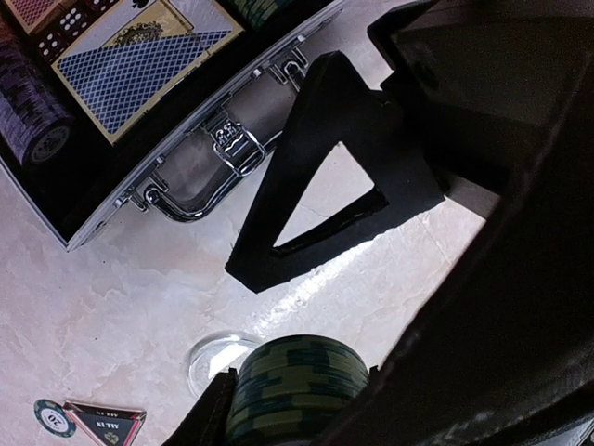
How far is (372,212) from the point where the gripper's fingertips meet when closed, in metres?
0.062

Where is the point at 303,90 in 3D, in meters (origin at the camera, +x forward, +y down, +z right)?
(0.097, -0.042, 0.002)

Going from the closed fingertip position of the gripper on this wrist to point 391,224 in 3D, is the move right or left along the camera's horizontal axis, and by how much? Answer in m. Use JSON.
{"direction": "right", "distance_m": 0.032}

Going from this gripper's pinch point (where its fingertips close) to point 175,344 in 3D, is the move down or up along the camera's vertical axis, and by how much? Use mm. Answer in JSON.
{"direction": "down", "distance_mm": 27}

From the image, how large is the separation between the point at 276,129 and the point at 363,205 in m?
0.085

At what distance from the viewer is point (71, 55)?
130 mm

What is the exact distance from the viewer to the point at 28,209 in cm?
16.0

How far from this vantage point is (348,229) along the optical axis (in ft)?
0.361

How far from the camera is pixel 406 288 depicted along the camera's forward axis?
219 mm

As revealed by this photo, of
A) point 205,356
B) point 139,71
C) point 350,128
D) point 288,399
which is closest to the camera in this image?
point 288,399

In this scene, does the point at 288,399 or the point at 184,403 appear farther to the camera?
the point at 184,403

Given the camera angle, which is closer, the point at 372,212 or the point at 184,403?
the point at 372,212

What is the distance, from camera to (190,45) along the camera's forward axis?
0.471 feet

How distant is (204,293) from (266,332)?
48 millimetres

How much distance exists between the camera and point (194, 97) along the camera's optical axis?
0.145 meters

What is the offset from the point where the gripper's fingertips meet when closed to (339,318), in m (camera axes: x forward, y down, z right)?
(0.118, 0.012, 0.026)

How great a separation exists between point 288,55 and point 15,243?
0.208 meters

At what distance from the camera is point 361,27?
18.3cm

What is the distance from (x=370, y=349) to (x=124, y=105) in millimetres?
220

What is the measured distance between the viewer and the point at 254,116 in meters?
0.180

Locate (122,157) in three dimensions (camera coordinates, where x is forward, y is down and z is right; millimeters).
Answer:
(144, -33, -86)

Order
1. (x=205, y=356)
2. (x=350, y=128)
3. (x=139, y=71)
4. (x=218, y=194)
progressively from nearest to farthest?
(x=350, y=128) → (x=139, y=71) → (x=218, y=194) → (x=205, y=356)

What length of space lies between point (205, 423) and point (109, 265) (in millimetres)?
150

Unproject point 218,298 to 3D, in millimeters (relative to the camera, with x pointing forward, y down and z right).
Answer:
(194, 46, -49)

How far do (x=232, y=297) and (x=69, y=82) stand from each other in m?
0.158

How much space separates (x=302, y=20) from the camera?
146 mm

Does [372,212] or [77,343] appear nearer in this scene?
[372,212]
